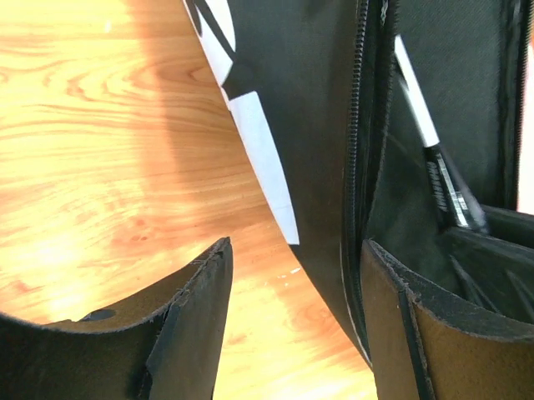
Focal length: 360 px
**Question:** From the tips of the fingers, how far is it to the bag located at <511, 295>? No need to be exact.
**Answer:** About 11 cm.

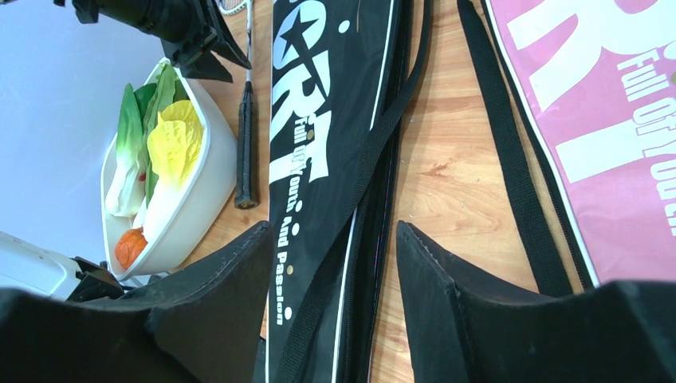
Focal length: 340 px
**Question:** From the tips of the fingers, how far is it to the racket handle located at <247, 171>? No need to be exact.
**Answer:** About 31 cm.

